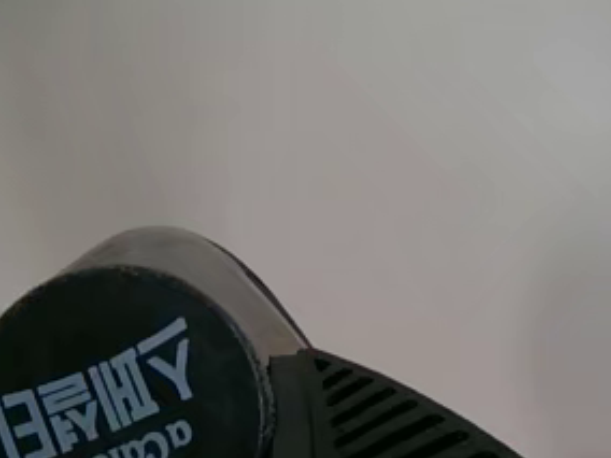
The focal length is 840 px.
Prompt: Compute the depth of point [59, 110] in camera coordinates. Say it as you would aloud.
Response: Thirty-five centimetres.

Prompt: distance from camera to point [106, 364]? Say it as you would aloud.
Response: Ten centimetres.

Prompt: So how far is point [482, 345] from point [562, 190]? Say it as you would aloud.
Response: Seven centimetres.

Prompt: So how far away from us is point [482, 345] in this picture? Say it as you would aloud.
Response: Thirty-two centimetres.

